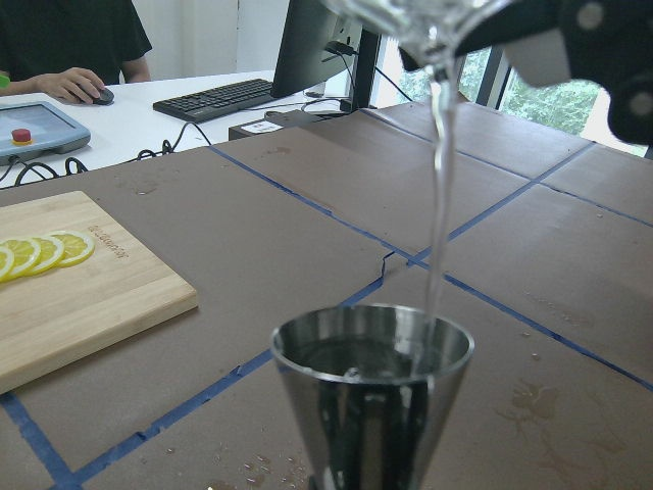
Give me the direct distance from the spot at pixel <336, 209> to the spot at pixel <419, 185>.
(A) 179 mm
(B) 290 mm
(A)

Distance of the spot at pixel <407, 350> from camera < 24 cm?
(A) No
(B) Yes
(B)

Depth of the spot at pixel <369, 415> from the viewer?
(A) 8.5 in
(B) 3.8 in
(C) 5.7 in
(B)

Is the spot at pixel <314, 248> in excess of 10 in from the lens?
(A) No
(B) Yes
(B)

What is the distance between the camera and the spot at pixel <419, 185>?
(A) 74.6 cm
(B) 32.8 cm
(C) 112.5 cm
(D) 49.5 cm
(A)

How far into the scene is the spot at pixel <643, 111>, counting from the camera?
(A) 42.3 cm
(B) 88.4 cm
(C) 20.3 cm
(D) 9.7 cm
(D)

